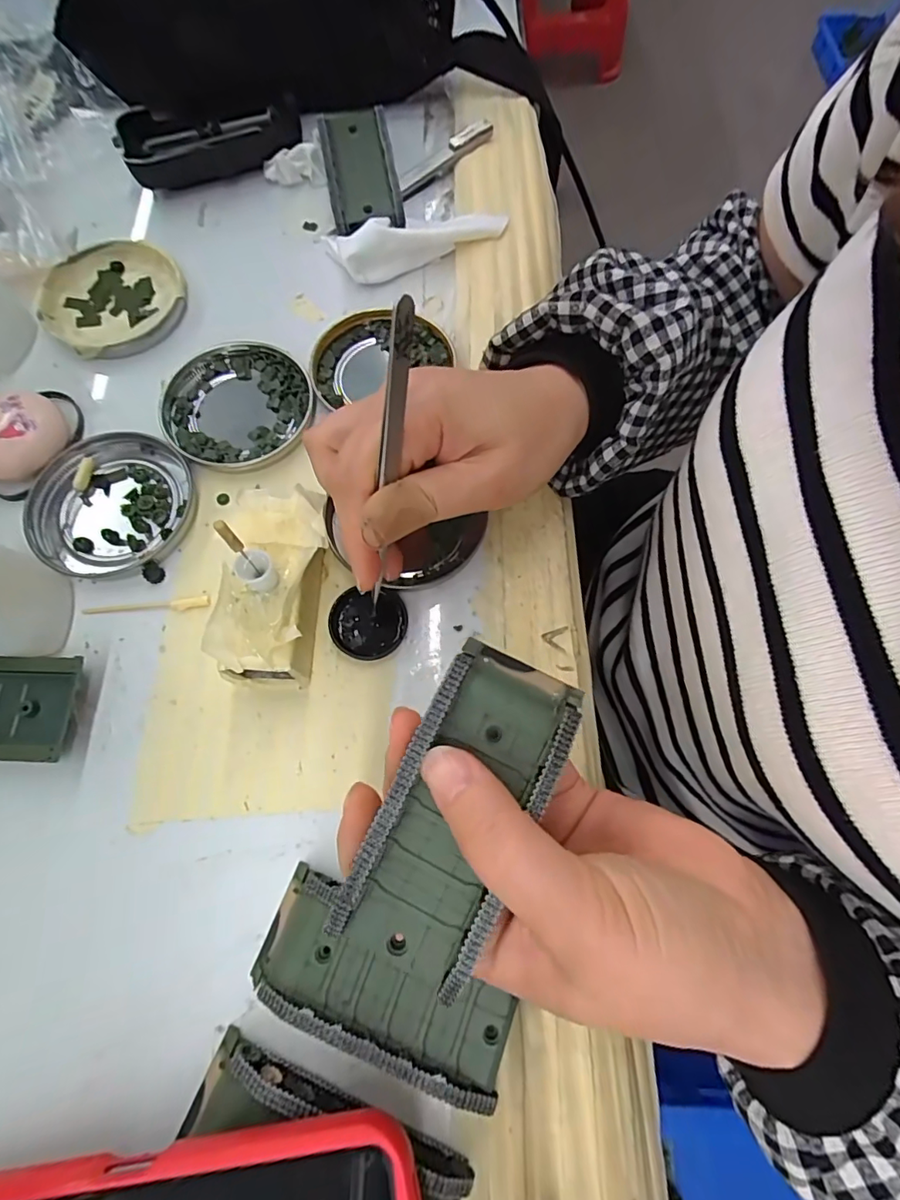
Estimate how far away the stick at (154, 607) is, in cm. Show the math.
Endpoints: (86, 615), (211, 601)
Physical size ≈ 6.0 cm
Size in the image = √((211 − 86)² + (615 − 601)²) = 126 px
Focal length ≈ 520 px
Depth = focal length × physical size ÷ size in the image = 520 × 6.0 ÷ 126 = 24.8 cm
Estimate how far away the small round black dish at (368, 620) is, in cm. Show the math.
Endpoints: (327, 624), (408, 624)
Physical size ≈ 3.8 cm
Size in the image = 408 − 327 = 81 px
Depth = focal length × physical size ÷ size in the image = 520 × 3.8 ÷ 81 = 24.4 cm
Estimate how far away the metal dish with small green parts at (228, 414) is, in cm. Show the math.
Endpoints: (159, 404), (315, 405)
Physical size ≈ 8.4 cm
Size in the image = √((315 − 159)² + (405 − 404)²) = 156 px
Depth = focal length × physical size ÷ size in the image = 520 × 8.4 ÷ 156 = 28.0 cm
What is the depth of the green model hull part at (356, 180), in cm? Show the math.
Endpoints: (328, 114), (349, 235)
Physical size ≈ 7.8 cm
Size in the image = √((349 − 328)² + (235 − 114)²) = 123 px
Depth = focal length × physical size ÷ size in the image = 520 × 7.8 ÷ 123 = 33.0 cm
